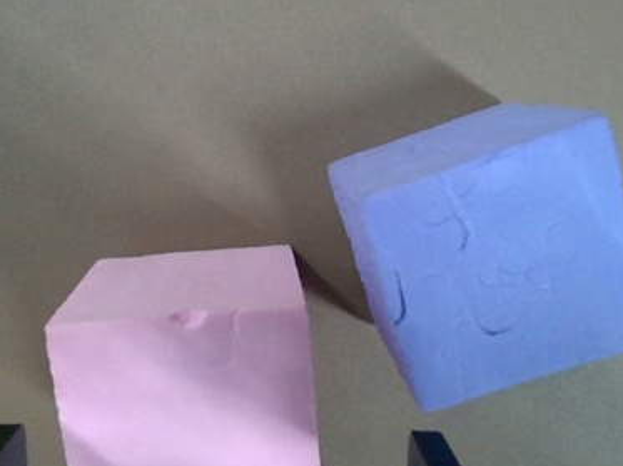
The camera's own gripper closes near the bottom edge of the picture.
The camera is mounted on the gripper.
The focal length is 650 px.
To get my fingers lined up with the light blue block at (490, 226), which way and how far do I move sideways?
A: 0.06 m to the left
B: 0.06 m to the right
B: 0.06 m to the right
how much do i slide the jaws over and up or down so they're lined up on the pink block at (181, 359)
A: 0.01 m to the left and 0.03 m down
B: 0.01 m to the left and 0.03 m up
B: 0.01 m to the left and 0.03 m up
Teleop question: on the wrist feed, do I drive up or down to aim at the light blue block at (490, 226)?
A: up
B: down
A: up
